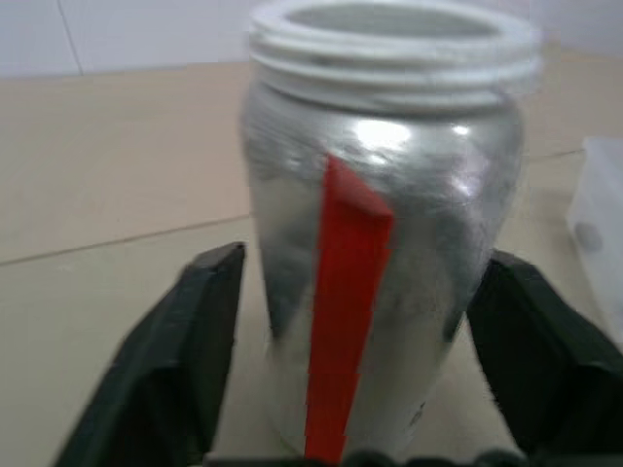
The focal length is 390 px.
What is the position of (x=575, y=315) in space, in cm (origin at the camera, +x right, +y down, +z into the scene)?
(4.6, 1.4, 6.6)

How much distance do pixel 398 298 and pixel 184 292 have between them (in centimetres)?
3.9

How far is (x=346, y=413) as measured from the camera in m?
0.074

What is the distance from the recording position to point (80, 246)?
0.193 m

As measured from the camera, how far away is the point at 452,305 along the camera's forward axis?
74 mm

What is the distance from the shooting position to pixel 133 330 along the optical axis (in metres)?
0.066

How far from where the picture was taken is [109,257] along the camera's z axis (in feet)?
0.616

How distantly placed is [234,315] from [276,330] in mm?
11

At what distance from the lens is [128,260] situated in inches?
7.32

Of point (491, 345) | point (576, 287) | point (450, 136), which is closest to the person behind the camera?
point (450, 136)

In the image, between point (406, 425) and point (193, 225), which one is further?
point (193, 225)

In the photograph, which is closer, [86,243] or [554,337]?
[554,337]

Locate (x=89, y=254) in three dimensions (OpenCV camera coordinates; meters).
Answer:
(-0.110, 0.009, 0.189)

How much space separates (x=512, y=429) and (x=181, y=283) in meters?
0.068

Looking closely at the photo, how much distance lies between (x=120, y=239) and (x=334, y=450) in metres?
0.166

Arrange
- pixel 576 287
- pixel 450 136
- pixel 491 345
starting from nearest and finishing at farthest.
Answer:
1. pixel 450 136
2. pixel 491 345
3. pixel 576 287

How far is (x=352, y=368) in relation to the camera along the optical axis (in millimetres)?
68

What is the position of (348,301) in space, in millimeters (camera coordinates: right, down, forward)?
(6, 11, 62)

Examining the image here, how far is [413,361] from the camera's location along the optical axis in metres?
0.077

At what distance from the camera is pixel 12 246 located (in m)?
0.191

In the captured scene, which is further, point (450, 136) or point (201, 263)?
point (201, 263)

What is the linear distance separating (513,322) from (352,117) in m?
0.049

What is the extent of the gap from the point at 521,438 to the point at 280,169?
2.55 inches
